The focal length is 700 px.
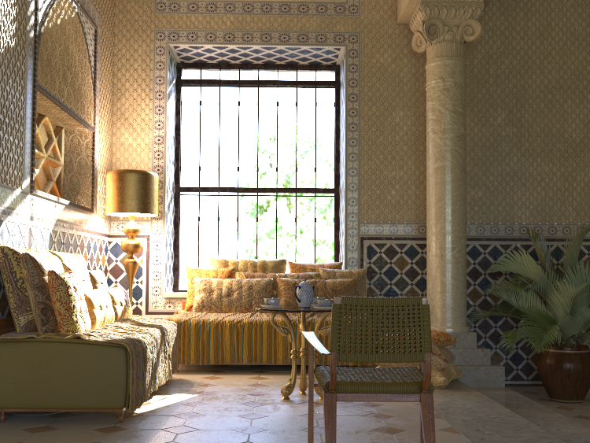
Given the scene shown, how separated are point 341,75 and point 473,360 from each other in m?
5.22

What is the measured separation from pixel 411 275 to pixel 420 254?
14.2 inches

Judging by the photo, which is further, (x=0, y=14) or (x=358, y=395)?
(x=0, y=14)

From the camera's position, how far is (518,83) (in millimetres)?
11185

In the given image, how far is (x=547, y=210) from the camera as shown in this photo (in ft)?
36.2

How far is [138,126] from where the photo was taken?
11.0m

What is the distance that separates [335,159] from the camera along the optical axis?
1198 centimetres

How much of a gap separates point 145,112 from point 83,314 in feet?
16.9

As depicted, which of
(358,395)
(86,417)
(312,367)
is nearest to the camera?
(358,395)

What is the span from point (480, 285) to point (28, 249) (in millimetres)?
6903

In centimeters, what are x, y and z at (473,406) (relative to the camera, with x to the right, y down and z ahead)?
(184, 191, 716)

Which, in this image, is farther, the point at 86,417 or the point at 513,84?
the point at 513,84

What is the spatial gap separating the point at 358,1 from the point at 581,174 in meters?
4.48

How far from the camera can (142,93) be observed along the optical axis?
11.0 m

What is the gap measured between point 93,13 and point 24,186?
368cm

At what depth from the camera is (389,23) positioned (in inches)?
441

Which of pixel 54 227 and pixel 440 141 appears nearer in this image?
pixel 54 227

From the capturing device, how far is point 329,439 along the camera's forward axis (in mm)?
4439

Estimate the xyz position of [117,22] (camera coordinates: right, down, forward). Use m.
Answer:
(-2.81, -3.15, 11.10)

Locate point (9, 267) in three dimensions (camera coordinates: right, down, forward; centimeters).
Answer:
(-264, 43, 642)

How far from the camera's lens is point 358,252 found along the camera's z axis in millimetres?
10913

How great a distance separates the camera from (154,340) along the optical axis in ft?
23.8

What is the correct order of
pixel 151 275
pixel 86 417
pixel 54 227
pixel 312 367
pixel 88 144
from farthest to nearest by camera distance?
pixel 151 275, pixel 88 144, pixel 54 227, pixel 86 417, pixel 312 367
